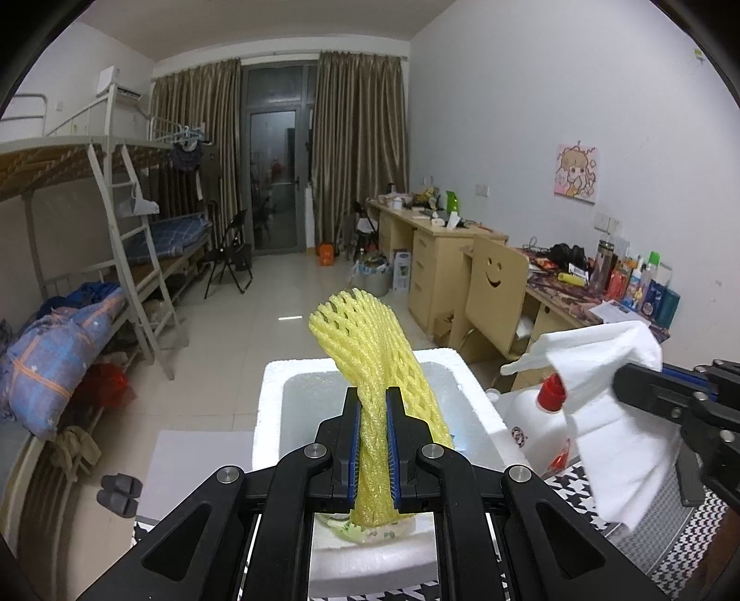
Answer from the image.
Using depth, how far is the spot at pixel <524, 211> from the white foam box at pixel <268, 407>?
[A] 3.68 m
[B] 1.84 m
Answer: B
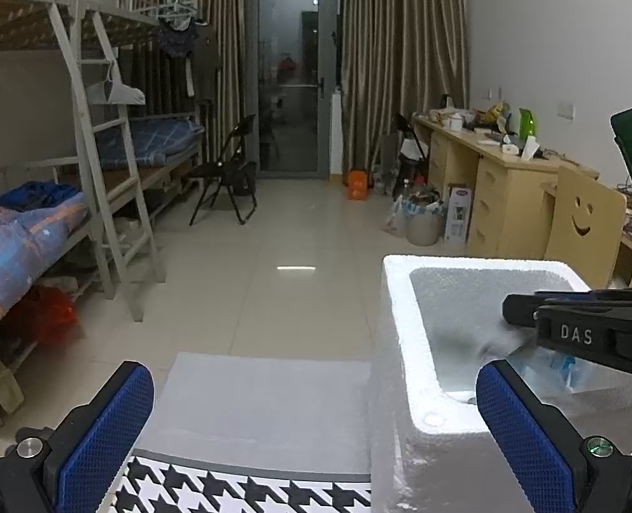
Using depth, how far is the spot at pixel <50, 348> from the box at pixel <413, 475>?
[A] 1.00 m
[B] 3.17 m
[C] 1.78 m
Answer: C
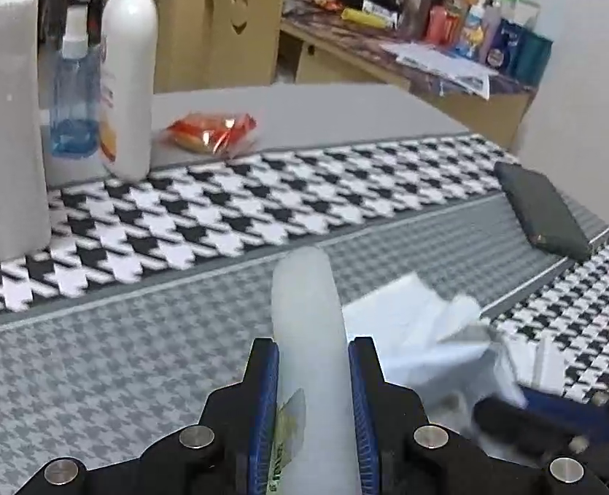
Using depth, how far is the spot at pixel <375, 91> from the pale tissue pack at pixel <312, 384>?
[A] 0.16 m
[B] 1.17 m
[C] 0.60 m
[D] 0.31 m
Answer: C
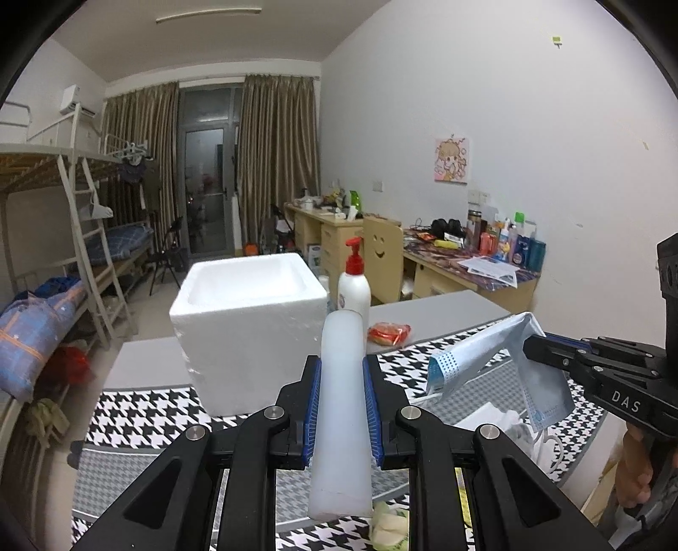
Using depth, how far is the mask at pixel <479, 360> from the translucent white soft tube at pixel <341, 407>?
[A] 0.05 m
[B] 0.01 m
[C] 0.02 m
[D] 0.10 m
Answer: D
